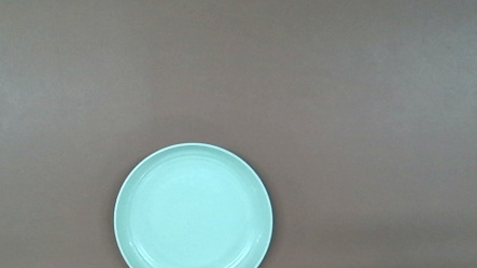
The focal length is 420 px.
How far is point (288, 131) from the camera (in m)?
0.532
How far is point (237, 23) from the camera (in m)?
0.517
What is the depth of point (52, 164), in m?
0.539
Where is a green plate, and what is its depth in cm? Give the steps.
Location: (193, 219)
Endpoints: (114, 221), (271, 221)
Size in pixels = 271 - 114 = 157 px
Real size ≈ 19.8 cm
Distance from the camera = focal length × real size / size in pixels = 420 × 19.8 / 157 = 53.0 cm
